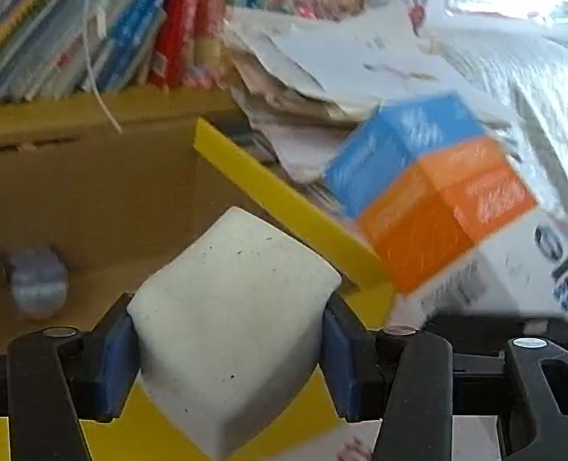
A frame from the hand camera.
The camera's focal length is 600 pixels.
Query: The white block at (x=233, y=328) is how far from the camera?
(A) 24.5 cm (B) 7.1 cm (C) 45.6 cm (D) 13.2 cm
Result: (D) 13.2 cm
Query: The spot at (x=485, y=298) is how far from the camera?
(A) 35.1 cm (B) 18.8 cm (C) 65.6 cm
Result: (B) 18.8 cm
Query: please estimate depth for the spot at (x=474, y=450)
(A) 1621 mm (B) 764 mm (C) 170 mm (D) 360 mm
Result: (D) 360 mm
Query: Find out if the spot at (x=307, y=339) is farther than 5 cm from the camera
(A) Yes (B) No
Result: (A) Yes
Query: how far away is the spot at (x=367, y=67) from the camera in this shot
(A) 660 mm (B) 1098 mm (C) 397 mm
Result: (A) 660 mm
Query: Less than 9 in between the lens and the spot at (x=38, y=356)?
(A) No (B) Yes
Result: (B) Yes
